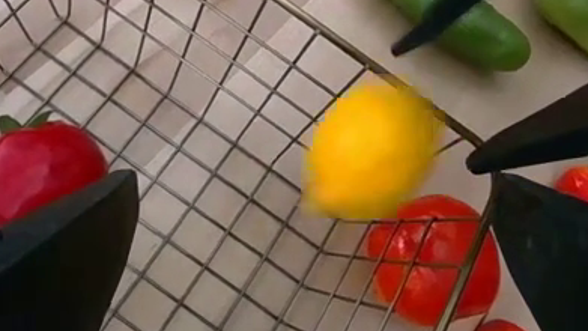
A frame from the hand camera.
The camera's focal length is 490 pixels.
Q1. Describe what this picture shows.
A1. A blurred yellow lemon is seen at a wire basket between black gripper fingers, with red and green produce around it on a pale surface.

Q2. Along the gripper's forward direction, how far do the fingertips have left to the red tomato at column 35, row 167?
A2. 11.8 cm

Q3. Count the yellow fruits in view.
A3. There is one yellow fruit.

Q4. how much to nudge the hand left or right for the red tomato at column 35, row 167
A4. Left: 12.0 cm

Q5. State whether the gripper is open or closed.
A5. The gripper is open.

